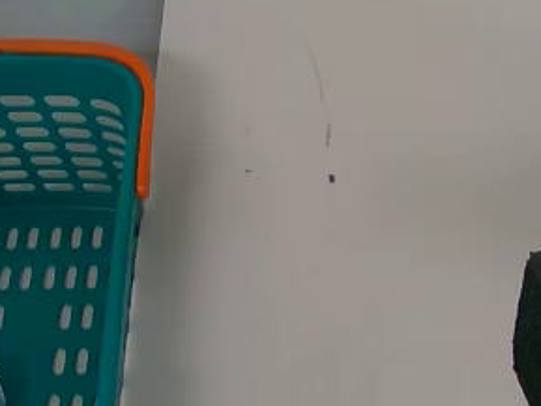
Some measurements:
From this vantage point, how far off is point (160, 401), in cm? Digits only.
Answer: 43.8
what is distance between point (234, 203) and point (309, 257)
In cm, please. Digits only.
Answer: 6.4
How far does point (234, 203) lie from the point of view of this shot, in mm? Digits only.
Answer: 497
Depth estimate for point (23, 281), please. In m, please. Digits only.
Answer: 0.630
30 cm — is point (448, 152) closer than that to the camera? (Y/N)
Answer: N
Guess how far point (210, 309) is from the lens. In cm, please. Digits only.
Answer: 46.3
